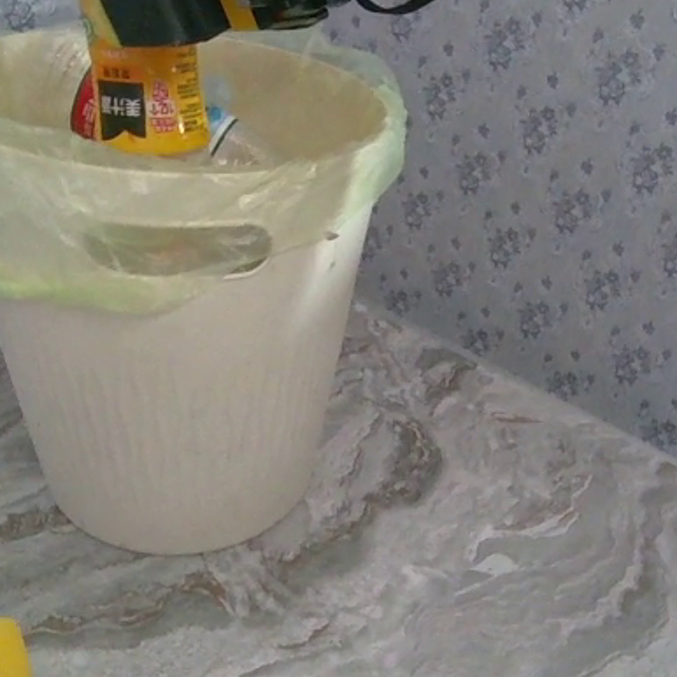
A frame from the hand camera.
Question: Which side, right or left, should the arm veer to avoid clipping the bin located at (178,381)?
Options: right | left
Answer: right

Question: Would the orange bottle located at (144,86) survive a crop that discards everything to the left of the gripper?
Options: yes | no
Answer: no

